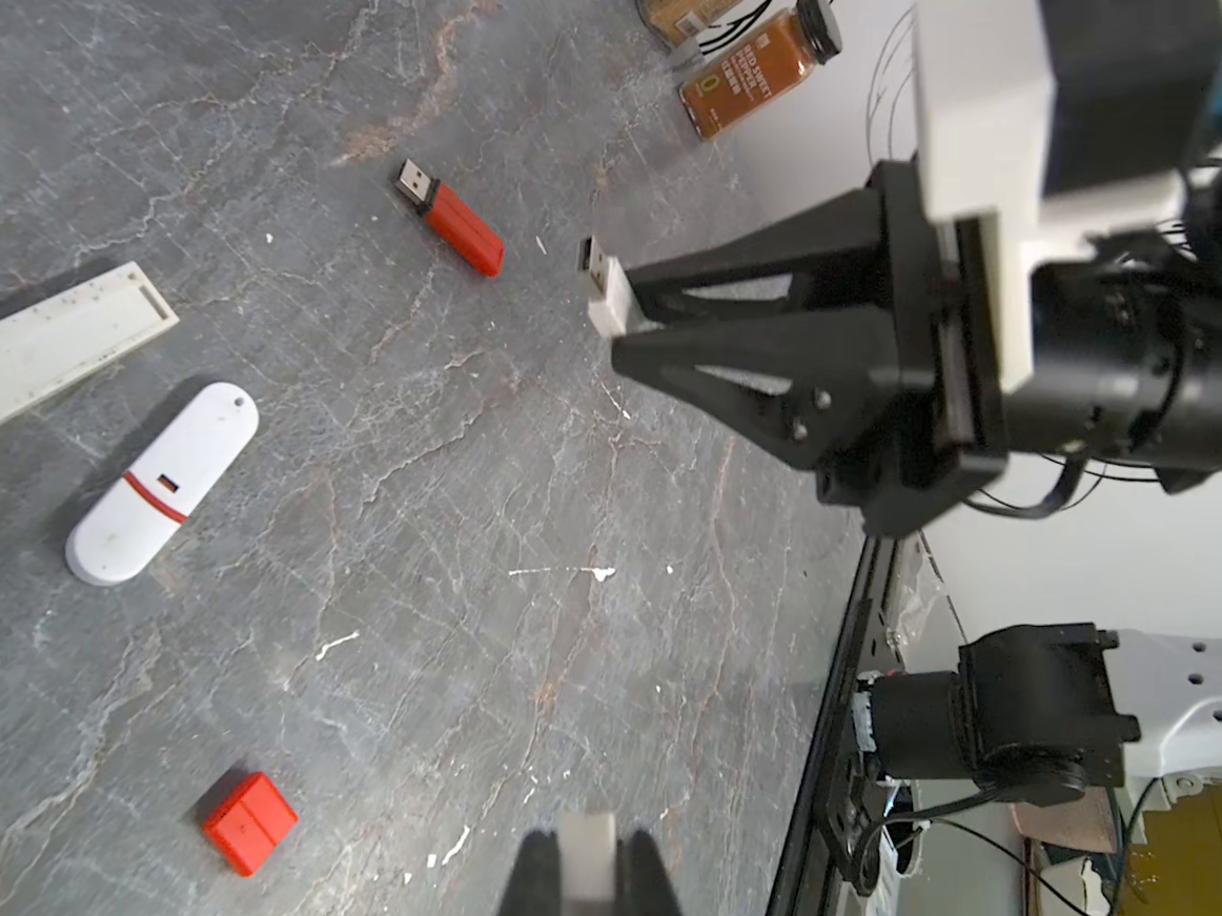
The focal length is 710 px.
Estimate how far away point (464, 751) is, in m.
0.24
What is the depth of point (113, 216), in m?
0.19
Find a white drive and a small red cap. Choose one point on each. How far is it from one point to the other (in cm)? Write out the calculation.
White drive: at (151, 501), depth ≈ 17.6 cm
Small red cap: at (249, 826), depth ≈ 17.6 cm
Difference in the image plane ≈ 8.0 cm
Depth difference = 17.6 - 17.6 = 0.0 cm
Straight-line distance = √(difference in the image plane² + depth difference²) = √(8.0² + 0.0²) = 8.0 cm
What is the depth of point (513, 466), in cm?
29.1
